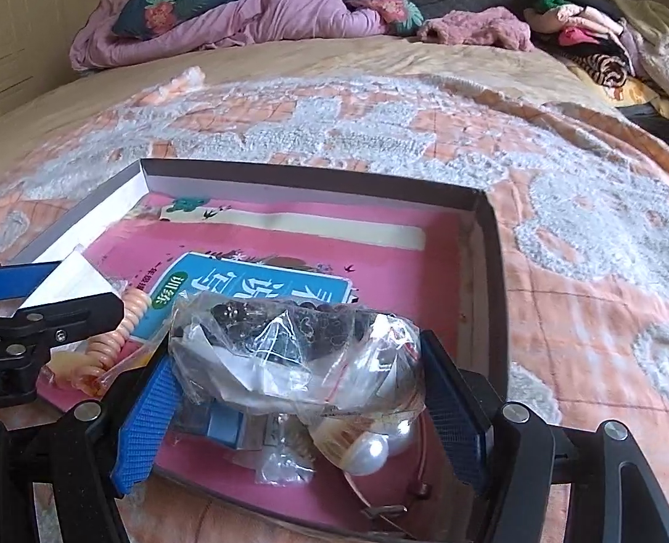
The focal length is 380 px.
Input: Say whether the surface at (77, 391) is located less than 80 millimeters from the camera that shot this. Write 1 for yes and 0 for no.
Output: 0
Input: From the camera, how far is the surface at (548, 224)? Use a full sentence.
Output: Relative to the camera, the surface at (548, 224) sits at a depth of 277 millimeters.
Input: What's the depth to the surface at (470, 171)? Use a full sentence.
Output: Relative to the camera, the surface at (470, 171) sits at a depth of 352 millimeters.
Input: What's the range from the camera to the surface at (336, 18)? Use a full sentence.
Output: The camera sees the surface at (336, 18) at a depth of 1146 millimeters.
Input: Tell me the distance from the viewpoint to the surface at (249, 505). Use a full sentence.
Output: The depth at the surface at (249, 505) is 103 millimeters.
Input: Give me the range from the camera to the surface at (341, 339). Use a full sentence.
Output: By my estimate, the surface at (341, 339) is 100 millimeters from the camera.
